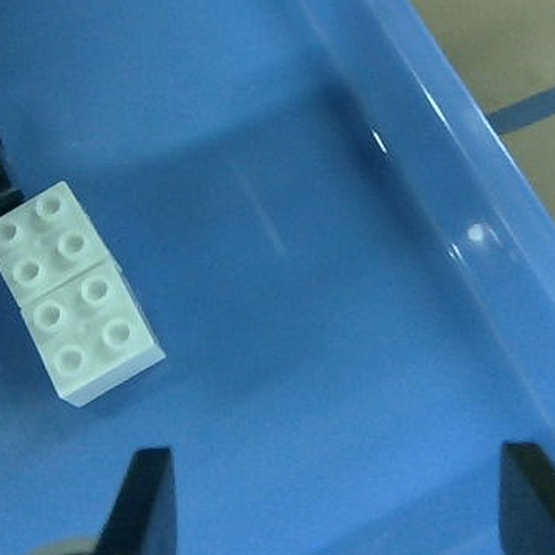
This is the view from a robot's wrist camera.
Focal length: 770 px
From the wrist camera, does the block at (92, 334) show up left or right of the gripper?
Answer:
left
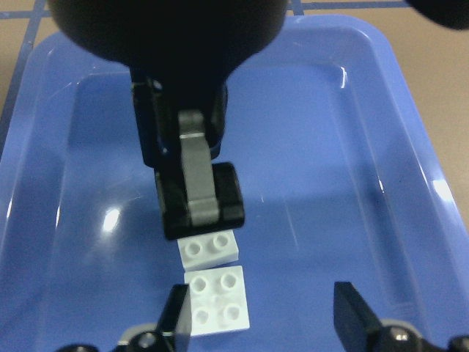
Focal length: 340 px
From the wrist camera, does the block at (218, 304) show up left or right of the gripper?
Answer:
left
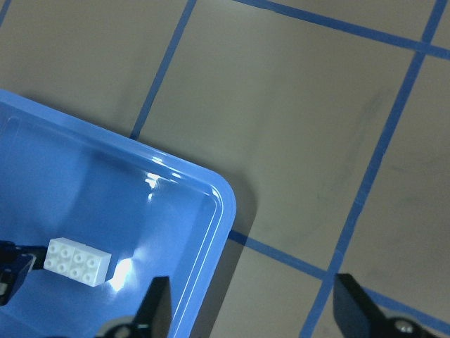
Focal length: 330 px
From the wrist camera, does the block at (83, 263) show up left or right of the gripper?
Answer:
left
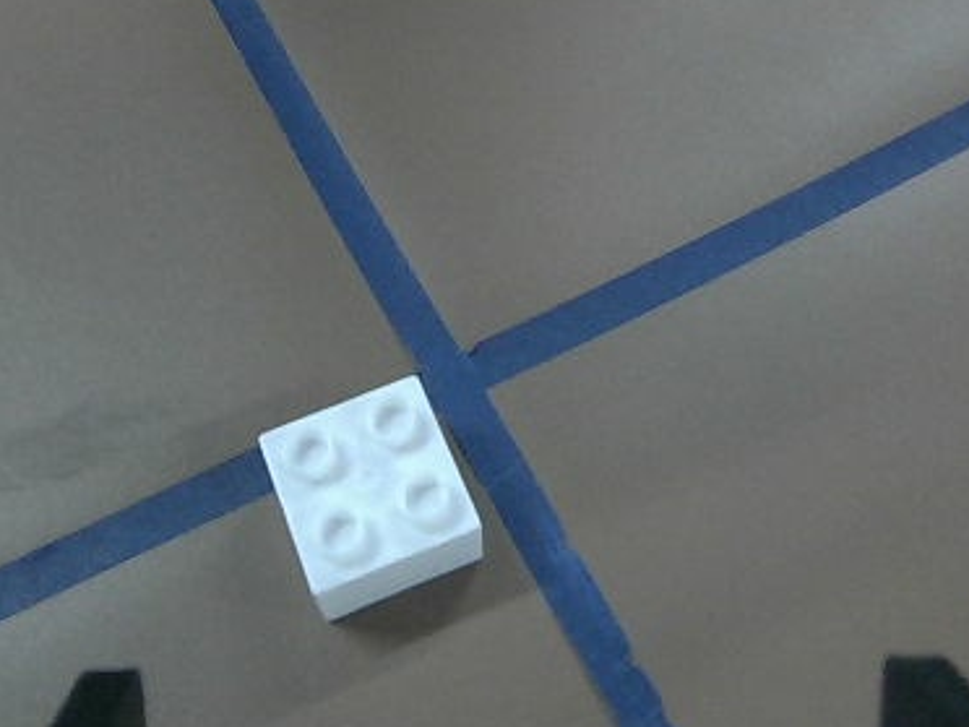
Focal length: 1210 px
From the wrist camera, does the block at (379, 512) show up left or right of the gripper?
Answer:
left
